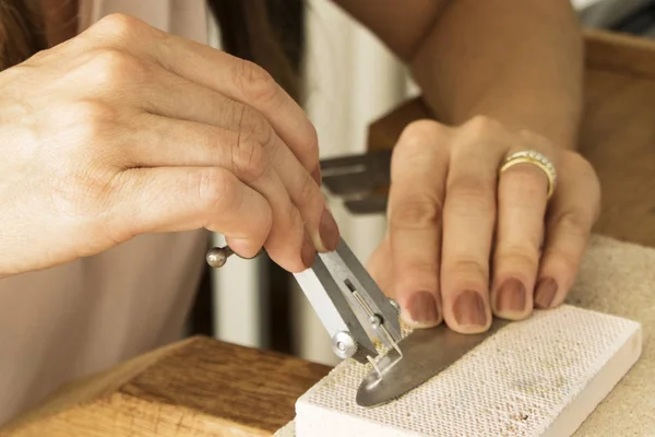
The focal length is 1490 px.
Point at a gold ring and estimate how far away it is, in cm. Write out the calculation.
Pixel: (533, 161)
Endpoints: (509, 155), (556, 176)
Apparent size = √((556 − 509)² + (176 − 155)²) = 51 px
Real size ≈ 2.0 cm
Distance from the camera = focal length × real size / apparent size = 1490 × 2.0 / 51 = 58.4 cm
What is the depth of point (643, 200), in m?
0.65
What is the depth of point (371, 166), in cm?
69.1
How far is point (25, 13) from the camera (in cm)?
57.6
